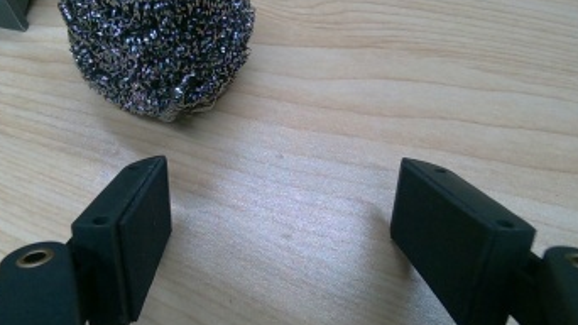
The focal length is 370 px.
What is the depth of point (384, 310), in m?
0.097
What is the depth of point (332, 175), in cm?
11.6
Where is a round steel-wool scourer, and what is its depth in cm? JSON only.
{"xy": [161, 21], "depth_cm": 9.1}
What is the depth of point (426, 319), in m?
0.096
